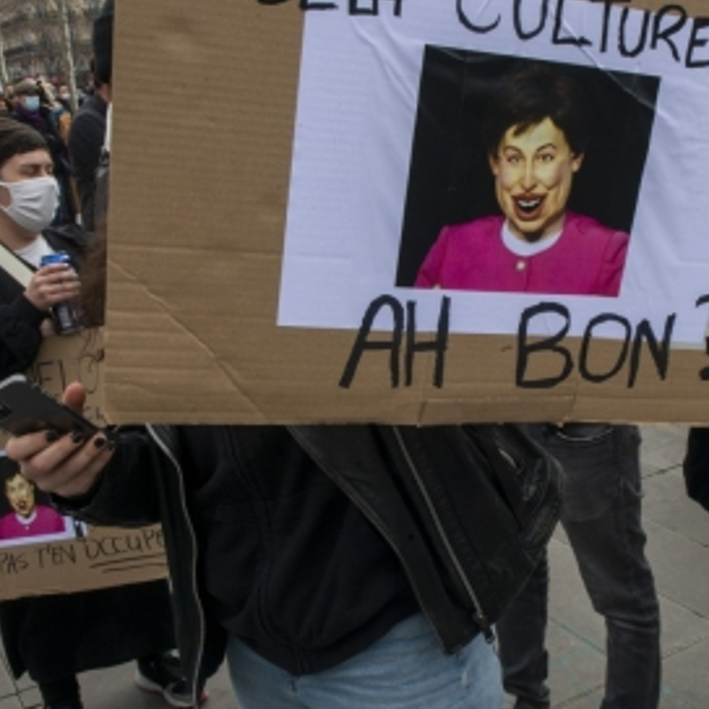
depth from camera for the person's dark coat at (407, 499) Around 135 centimetres
